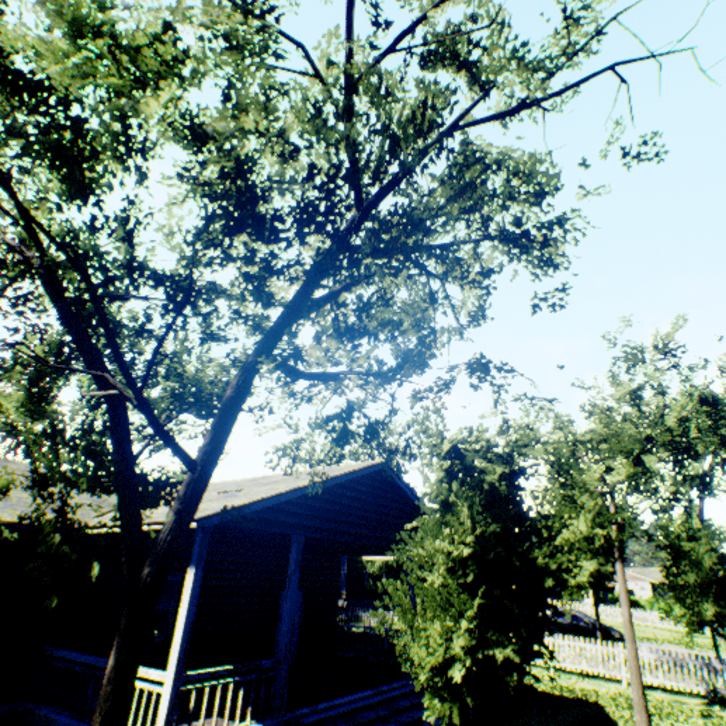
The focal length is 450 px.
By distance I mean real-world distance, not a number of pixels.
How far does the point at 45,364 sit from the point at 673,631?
49064 mm

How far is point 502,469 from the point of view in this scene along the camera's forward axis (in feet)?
22.9

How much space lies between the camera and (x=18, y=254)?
4.29m

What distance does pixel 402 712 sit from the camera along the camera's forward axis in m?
12.1

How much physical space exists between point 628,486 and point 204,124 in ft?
39.3

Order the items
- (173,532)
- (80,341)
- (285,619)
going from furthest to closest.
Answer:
(285,619) > (80,341) > (173,532)

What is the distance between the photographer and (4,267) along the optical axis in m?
4.35

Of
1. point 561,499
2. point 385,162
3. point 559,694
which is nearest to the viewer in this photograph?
point 385,162

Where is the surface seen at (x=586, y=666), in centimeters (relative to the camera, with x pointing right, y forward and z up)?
(901, 1735, -1219)

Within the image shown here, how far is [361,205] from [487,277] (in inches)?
48.5

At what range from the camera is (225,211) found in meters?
3.65

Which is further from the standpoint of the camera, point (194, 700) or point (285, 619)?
point (285, 619)

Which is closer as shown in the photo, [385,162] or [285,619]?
[385,162]

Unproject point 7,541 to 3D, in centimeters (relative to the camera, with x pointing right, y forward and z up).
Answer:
(-775, 1053, -393)

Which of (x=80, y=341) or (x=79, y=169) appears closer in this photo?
(x=79, y=169)

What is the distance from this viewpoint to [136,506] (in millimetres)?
3703

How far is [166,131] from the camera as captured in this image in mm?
3396

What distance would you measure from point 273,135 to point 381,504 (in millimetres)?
11736

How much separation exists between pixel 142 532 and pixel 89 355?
5.16 ft

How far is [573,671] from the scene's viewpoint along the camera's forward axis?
59.2ft

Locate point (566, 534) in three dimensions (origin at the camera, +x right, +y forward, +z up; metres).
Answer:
(9.45, 20.01, -7.91)

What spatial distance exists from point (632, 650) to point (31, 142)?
52.3ft

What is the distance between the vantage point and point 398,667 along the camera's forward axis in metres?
14.9
